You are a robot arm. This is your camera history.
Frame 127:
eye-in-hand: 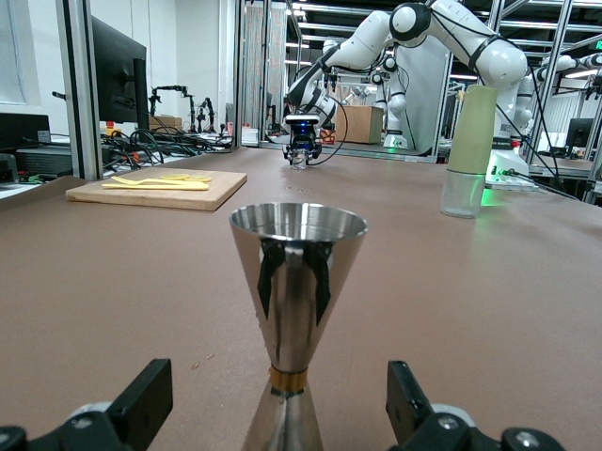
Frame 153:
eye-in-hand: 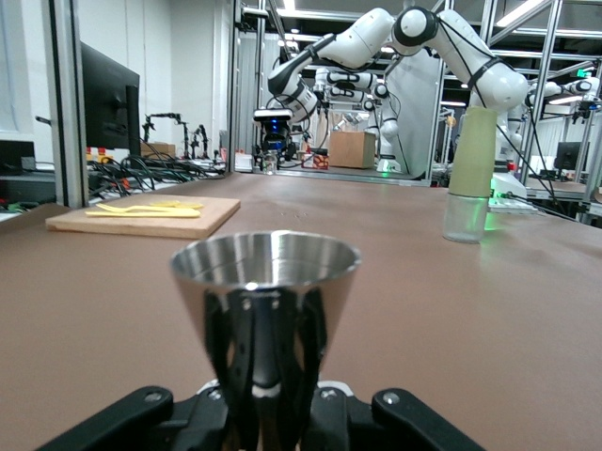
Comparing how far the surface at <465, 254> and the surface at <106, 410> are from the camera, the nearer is the surface at <106, 410>.
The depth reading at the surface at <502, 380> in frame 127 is 23.2 cm.
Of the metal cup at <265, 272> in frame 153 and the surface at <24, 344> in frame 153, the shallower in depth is the metal cup at <265, 272> in frame 153.
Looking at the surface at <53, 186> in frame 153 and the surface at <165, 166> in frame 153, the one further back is the surface at <165, 166> in frame 153.
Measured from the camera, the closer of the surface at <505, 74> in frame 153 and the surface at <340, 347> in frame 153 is the surface at <340, 347> in frame 153.
